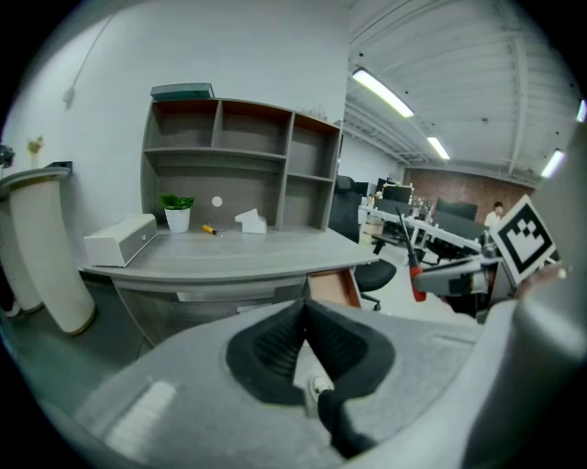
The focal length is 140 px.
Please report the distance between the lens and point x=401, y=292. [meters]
1.33 meters
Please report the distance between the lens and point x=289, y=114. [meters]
0.51 meters
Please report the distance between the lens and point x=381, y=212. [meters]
2.46 meters
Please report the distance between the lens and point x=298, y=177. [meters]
0.65 meters
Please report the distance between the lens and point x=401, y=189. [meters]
2.18 meters
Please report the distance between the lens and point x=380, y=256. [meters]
2.28 meters
